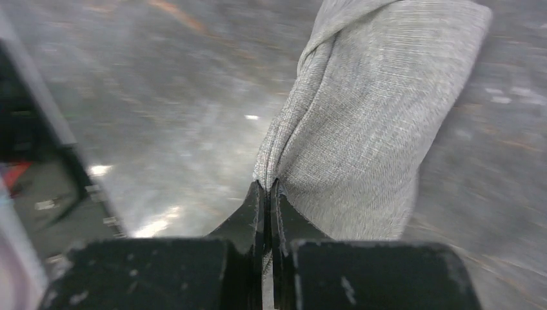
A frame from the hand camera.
What's the spatial distance between the point at (284, 22) and the point at (103, 141)? Give it in metres. Tell me briefly.
Around 0.191 metres, point to point.

Estimate the real-world distance between the point at (397, 298) and the point at (194, 225). Give it in metres. Tell me briefly.
I'd say 0.215 metres.

the depth at the point at (397, 298)? Give it in metres. Tell me briefly.
The camera is 0.030 metres from the point at (397, 298).

Range to the point at (103, 141)? Give it in metres. Tell me briefly.
Roughly 0.254 metres from the viewpoint.

Looking at this photo, would you say the point at (284, 22) is nearer to the camera than the point at (535, 183)? Answer yes or no.
no

Would you say the point at (436, 25) lies more than 0.3 metres from where the camera is? Answer yes or no.
no

